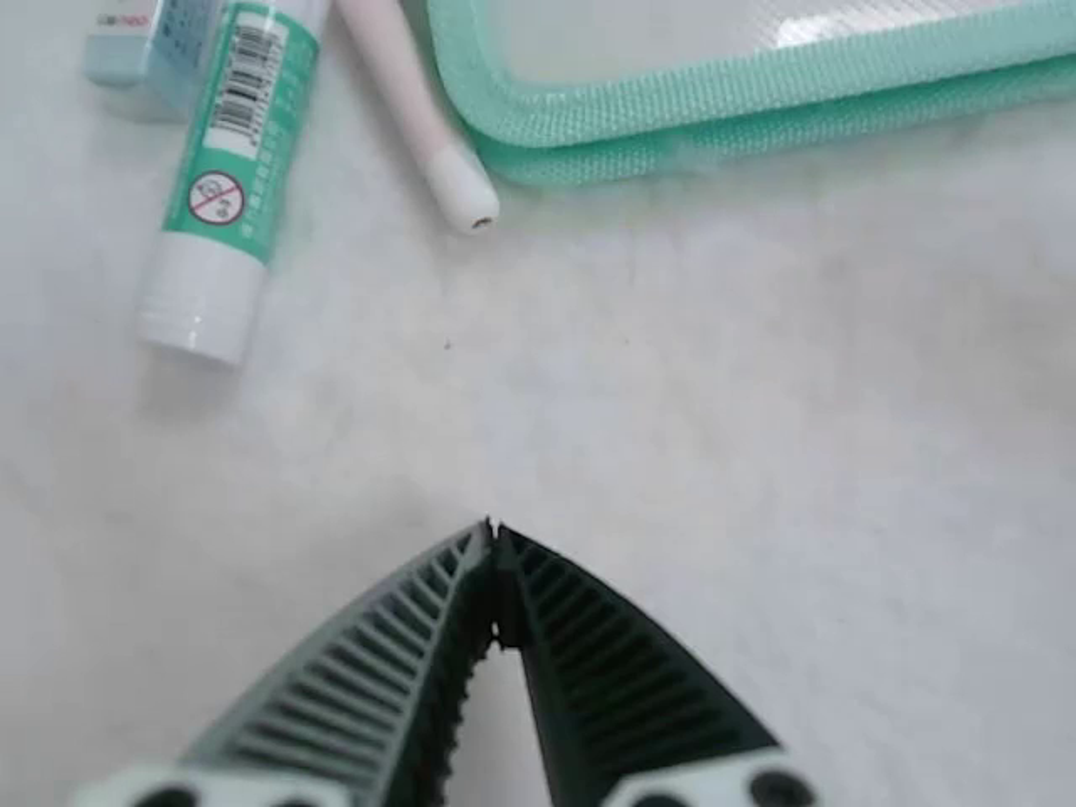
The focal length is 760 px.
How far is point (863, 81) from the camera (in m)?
0.14
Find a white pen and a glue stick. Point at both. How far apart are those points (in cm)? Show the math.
White pen: at (421, 120), depth ≈ 16.3 cm
Glue stick: at (226, 185), depth ≈ 15.0 cm
Offset across the image ≈ 4.0 cm
Depth offset = 16.3 − 15.0 = 1.3 cm
Distance = √(offset across the image² + depth offset²) = √(4.0² + 1.3²) = 4.2 cm
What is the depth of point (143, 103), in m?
0.17
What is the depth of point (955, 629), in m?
0.13
